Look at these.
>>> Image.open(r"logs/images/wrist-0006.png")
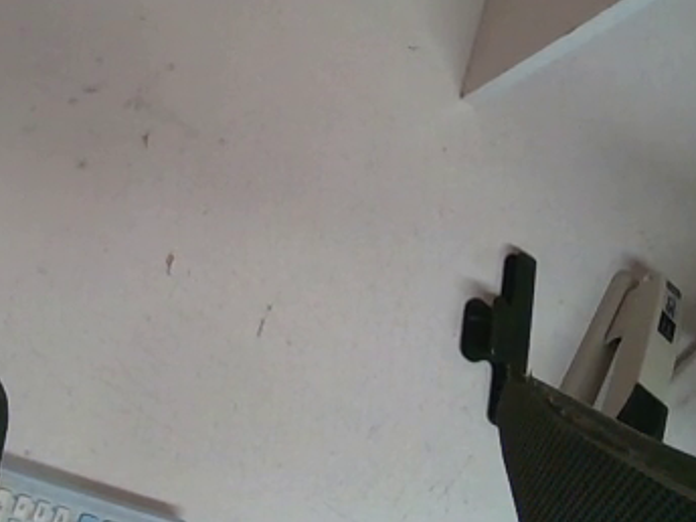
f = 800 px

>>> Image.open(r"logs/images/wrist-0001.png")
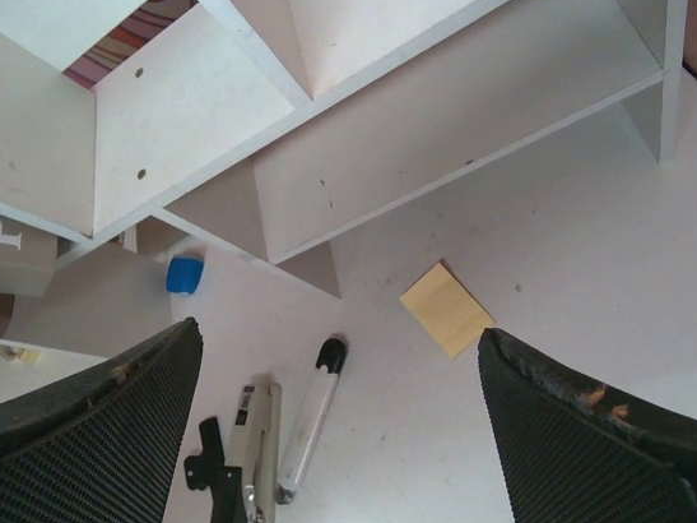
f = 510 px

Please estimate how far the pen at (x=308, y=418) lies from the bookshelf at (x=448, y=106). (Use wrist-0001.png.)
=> Approx. 31 cm.
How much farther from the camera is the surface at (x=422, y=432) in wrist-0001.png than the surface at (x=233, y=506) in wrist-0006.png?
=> 6 cm.
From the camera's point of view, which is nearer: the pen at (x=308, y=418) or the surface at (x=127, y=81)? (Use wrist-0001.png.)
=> The surface at (x=127, y=81).
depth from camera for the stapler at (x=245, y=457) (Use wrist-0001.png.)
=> Approx. 47 cm.
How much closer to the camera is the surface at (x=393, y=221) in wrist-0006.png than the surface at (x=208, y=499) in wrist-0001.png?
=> 8 cm.
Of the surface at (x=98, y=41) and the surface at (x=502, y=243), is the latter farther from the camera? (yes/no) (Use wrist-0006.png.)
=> Yes.
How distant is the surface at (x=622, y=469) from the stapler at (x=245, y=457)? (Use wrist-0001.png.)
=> Approx. 45 cm.
